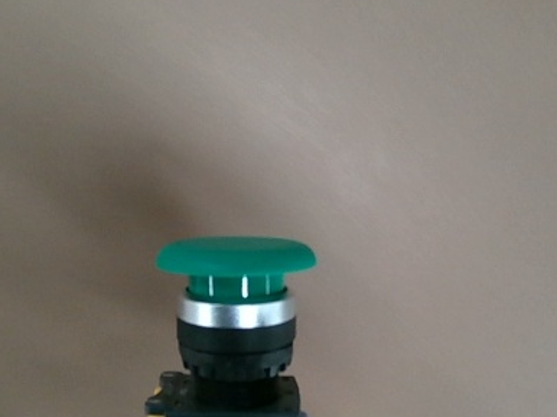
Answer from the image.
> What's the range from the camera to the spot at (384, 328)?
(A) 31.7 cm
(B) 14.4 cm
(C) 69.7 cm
(A)
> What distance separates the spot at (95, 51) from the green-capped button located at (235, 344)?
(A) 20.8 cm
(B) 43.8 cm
(A)
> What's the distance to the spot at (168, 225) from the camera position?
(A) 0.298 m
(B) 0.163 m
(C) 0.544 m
(A)
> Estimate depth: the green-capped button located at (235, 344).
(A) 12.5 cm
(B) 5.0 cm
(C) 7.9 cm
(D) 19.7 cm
(A)
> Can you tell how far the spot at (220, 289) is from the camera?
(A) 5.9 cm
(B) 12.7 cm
(B)
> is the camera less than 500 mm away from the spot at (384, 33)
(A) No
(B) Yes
(B)
